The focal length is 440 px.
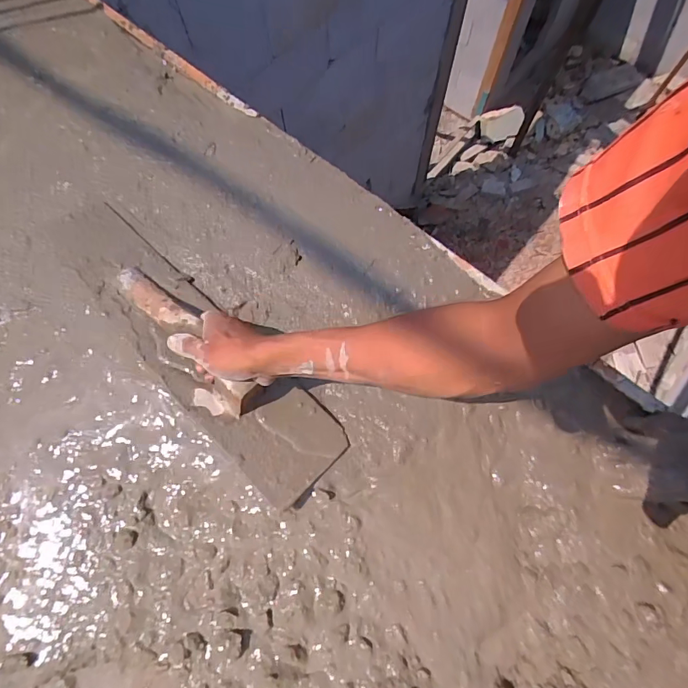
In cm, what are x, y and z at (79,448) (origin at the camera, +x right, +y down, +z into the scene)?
(-31.6, 12.5, 52.6)

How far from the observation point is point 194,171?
2.088 feet

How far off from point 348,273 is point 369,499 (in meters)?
0.286

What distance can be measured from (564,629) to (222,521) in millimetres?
399

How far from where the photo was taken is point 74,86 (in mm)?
685

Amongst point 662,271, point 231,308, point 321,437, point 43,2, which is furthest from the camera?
point 43,2

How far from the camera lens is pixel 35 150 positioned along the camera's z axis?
24.73 inches

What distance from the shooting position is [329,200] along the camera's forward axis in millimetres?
616

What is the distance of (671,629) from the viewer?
1.552 feet

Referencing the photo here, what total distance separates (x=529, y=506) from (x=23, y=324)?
67.2 cm

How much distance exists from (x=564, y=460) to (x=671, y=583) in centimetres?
16.1

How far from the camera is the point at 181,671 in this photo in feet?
1.515

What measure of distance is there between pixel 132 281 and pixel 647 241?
0.531 meters

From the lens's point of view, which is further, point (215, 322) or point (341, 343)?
point (215, 322)

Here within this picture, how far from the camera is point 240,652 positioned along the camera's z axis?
0.457m

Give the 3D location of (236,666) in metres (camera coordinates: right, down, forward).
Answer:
(-0.114, 0.341, 0.467)

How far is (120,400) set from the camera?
0.537 meters

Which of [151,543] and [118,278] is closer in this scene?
[151,543]

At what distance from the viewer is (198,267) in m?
0.594

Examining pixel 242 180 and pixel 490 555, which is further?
pixel 242 180

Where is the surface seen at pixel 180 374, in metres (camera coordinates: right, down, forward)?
(-0.195, 0.036, 0.524)

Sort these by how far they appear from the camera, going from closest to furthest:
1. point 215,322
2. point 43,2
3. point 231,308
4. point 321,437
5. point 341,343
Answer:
1. point 341,343
2. point 215,322
3. point 321,437
4. point 231,308
5. point 43,2

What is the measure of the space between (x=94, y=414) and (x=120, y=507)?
0.381 feet
